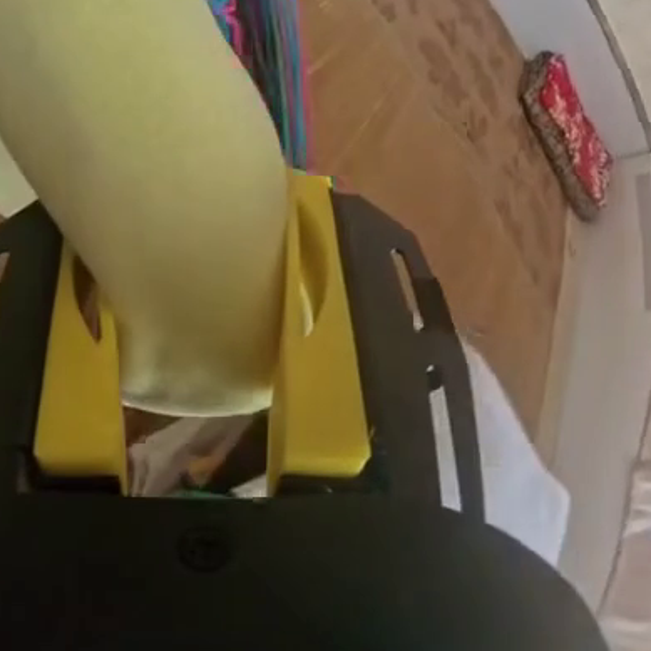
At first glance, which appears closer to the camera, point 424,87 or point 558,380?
point 424,87

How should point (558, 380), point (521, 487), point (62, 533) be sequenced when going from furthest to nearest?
point (558, 380)
point (521, 487)
point (62, 533)

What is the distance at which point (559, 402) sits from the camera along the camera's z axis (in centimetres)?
145.2

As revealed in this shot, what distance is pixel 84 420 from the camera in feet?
0.211

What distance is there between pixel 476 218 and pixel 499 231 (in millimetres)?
136

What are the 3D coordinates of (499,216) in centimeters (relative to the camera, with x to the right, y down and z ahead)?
(49.9, -27.7, 128.2)

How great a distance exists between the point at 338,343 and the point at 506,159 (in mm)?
1521

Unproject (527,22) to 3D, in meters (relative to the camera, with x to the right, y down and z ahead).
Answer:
(0.960, -1.204, 1.688)

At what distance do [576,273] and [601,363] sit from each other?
1.302ft

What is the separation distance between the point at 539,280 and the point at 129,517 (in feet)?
5.126

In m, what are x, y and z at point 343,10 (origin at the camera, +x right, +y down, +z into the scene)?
(0.072, -0.674, 0.880)

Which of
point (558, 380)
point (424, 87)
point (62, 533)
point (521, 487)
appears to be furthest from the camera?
point (558, 380)

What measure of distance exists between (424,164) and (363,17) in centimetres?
37.2

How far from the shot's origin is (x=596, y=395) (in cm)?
141.3

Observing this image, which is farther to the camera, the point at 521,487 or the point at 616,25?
the point at 616,25

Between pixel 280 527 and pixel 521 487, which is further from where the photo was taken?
pixel 521 487

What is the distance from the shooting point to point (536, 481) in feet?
1.517

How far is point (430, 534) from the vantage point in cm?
6.1

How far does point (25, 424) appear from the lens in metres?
0.061

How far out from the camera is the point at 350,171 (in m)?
0.833

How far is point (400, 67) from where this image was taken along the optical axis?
1.016 m

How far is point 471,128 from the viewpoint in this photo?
1.248m

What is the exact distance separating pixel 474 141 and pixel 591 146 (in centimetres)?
97.1
